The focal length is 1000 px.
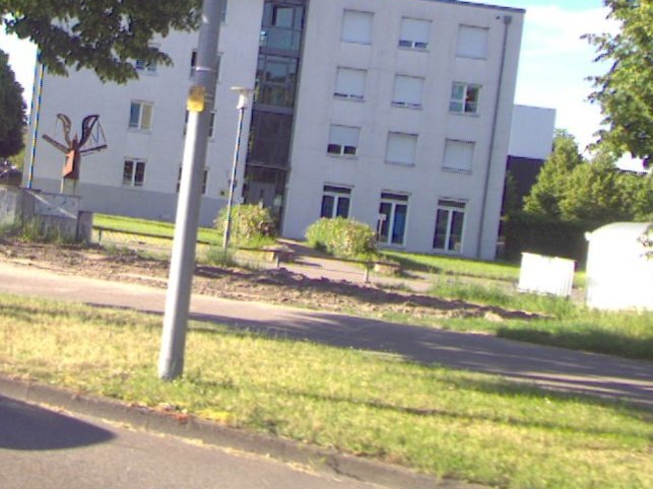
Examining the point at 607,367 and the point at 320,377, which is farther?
the point at 607,367

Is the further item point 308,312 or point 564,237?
point 564,237

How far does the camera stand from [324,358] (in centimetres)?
1073

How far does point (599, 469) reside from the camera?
724 cm

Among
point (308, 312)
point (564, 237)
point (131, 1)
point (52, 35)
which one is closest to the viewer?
point (131, 1)

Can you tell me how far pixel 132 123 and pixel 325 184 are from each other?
9861 mm

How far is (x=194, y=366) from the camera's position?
9121 millimetres

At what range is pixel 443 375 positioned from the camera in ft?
35.1

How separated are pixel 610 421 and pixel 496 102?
4352 cm

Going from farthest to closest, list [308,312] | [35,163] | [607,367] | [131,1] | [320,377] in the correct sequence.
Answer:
[35,163] > [308,312] > [607,367] > [131,1] > [320,377]

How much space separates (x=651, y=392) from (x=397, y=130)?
128ft

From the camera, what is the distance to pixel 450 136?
51.2 m

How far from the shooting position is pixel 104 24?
10449 mm

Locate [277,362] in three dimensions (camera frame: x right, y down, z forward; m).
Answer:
(-0.50, 1.14, 10.18)

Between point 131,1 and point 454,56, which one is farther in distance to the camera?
point 454,56

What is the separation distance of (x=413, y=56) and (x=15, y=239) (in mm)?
31329

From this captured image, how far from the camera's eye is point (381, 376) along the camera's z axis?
1016 centimetres

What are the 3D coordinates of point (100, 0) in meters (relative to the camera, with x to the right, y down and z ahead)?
(-2.40, -2.52, 10.44)

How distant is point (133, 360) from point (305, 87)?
41.3 m

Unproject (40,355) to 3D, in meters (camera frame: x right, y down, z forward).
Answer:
(-2.42, 0.92, 8.25)

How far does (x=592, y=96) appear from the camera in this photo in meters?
18.6

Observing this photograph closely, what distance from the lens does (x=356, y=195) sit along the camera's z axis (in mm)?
50254

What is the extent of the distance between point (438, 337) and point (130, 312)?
454 centimetres
